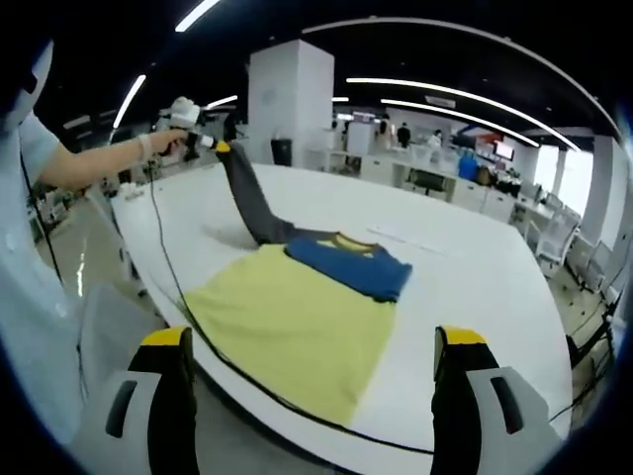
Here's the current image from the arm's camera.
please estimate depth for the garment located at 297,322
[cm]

The depth is 33.6cm.

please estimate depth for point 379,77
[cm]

The depth is 376.5cm.

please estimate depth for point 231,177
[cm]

The depth is 50.4cm.

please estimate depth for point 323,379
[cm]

The depth is 24.4cm.

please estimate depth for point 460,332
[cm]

The depth is 8.6cm.

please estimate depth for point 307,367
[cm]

The depth is 26.1cm.

